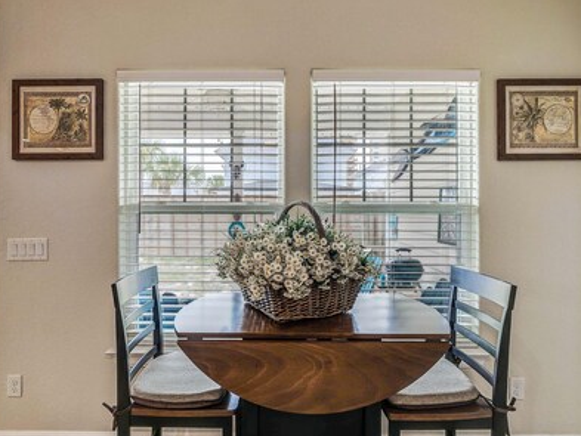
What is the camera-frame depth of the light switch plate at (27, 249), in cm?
215.0
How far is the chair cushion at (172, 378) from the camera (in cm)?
154.7
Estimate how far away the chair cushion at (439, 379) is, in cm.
153.3
